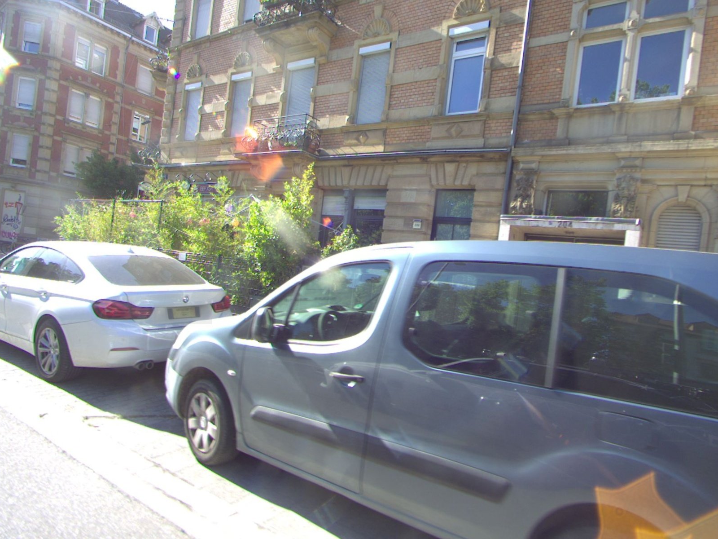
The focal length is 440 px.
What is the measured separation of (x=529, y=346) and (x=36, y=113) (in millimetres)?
36512

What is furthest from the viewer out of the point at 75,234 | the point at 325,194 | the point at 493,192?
the point at 75,234

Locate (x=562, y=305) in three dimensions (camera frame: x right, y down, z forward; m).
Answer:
(0.94, 0.16, 1.98)

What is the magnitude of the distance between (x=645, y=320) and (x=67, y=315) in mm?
5057

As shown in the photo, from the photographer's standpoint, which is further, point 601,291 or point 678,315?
point 678,315

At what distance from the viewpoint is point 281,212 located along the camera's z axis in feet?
29.5

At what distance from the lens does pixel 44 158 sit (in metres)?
30.0

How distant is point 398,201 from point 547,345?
9823mm

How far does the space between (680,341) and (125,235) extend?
14058 mm

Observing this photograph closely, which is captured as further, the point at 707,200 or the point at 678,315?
the point at 707,200

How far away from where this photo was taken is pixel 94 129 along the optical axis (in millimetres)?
31925

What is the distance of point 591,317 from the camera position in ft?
6.27

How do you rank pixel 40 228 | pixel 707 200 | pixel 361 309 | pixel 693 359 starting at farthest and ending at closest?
pixel 40 228
pixel 707 200
pixel 361 309
pixel 693 359

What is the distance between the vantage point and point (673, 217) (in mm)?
8304

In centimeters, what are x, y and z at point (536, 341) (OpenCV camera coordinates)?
(82, 32, 200)

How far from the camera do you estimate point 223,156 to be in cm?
1593

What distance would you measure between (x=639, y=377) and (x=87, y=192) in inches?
1432

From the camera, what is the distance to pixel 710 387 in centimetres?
205

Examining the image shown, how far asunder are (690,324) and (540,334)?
93 cm

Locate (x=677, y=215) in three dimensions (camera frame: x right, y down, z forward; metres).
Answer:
(6.20, -1.01, 8.30)

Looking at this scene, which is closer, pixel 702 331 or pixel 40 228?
pixel 702 331

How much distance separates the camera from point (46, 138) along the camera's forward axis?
98.5 feet

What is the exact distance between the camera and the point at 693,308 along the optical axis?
1751 millimetres
